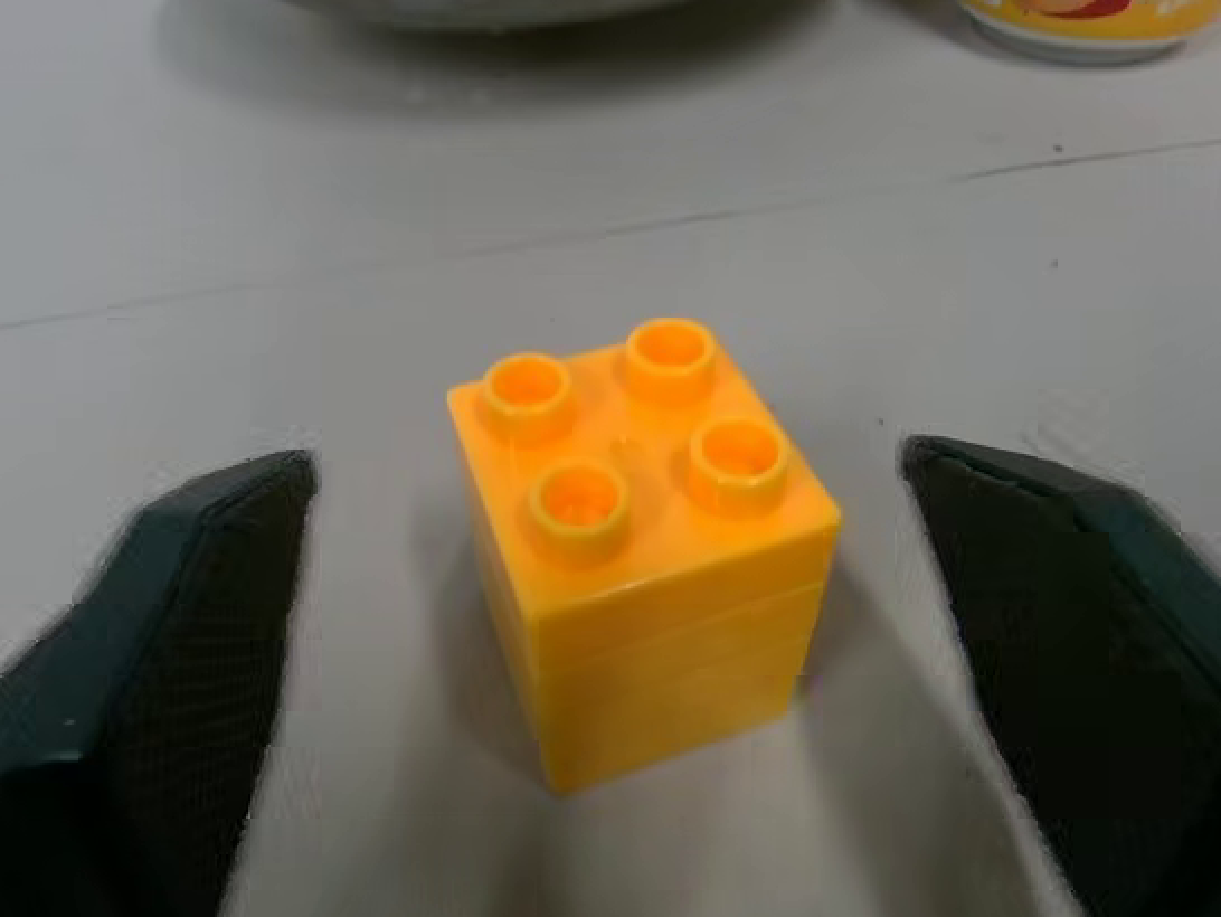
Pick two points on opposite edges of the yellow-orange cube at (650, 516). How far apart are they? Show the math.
Actual size ~ 4.9 cm
Edges: (596, 349), (722, 739)
Size in the image = sqrt((722 - 596)**2 + (739 - 349)**2) = 410 px
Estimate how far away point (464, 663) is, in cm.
11.6
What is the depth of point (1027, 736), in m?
0.08
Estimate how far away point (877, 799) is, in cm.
10.1
